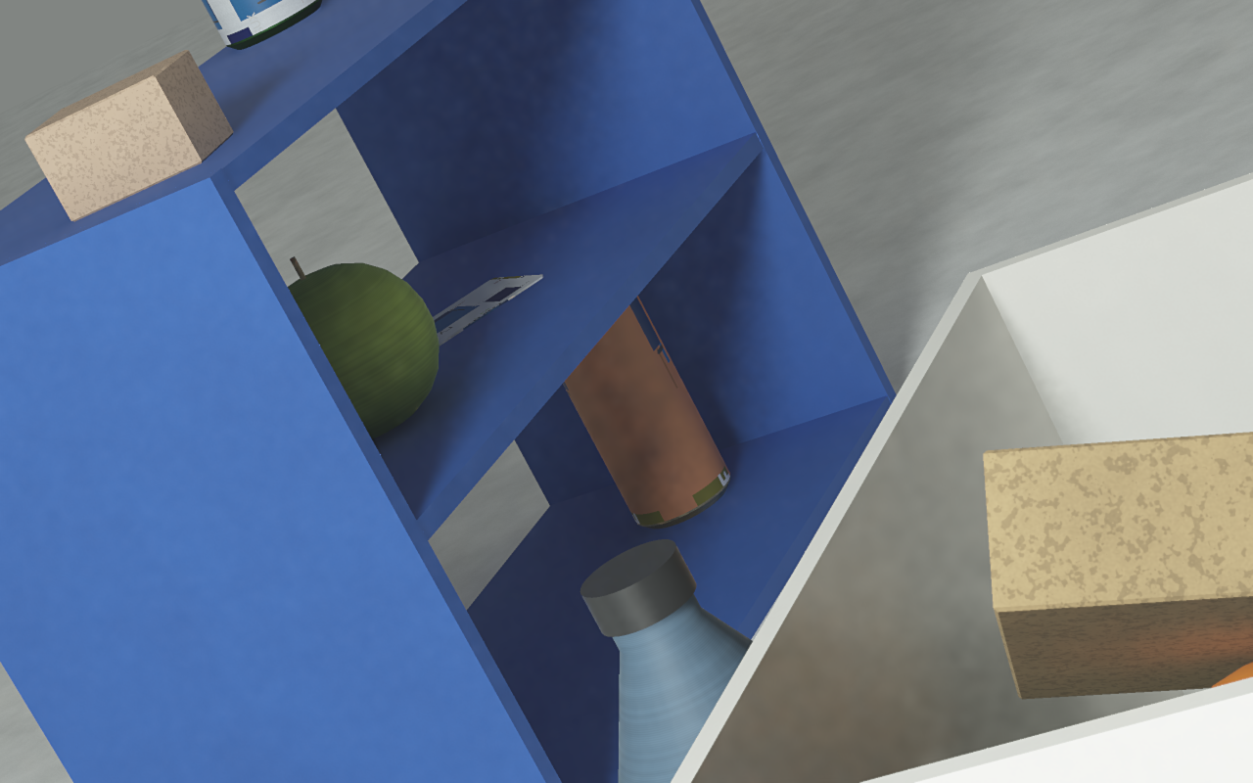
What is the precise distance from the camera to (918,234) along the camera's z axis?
1766mm

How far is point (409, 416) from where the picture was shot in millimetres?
1249

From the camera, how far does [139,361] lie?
111.3cm

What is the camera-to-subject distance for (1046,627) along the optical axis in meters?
0.610

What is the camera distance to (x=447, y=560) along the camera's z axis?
1.622 metres

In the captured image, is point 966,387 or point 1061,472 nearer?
point 1061,472

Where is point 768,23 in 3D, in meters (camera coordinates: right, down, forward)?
(0.127, -0.328, 2.630)

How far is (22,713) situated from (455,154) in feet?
1.558

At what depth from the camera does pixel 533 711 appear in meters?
1.320

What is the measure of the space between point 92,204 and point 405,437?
0.583 ft

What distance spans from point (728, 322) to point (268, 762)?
0.419 m

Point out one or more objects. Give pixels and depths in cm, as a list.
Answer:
- box [129,136]: 111.5 cm

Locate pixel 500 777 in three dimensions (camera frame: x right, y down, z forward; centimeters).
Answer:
(-4.9, 14.9, 113.9)

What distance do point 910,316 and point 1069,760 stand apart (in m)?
1.084

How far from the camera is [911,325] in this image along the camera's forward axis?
5.273 feet

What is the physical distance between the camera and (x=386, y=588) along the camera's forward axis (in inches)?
44.04

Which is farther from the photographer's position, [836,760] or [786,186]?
[786,186]
